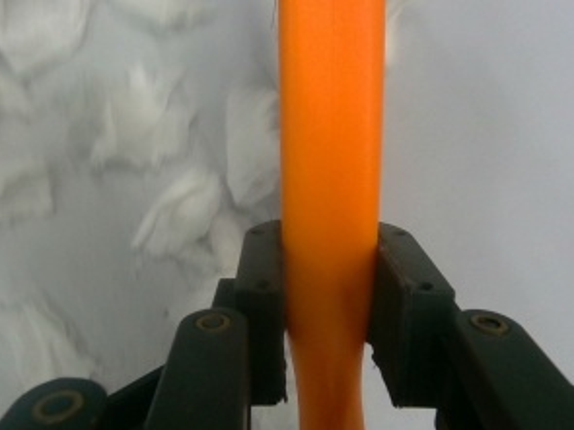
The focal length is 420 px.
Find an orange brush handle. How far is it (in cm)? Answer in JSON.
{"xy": [331, 30], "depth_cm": 8.0}
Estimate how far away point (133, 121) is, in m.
0.18
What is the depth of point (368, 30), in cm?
8.1
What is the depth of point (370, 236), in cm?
9.2
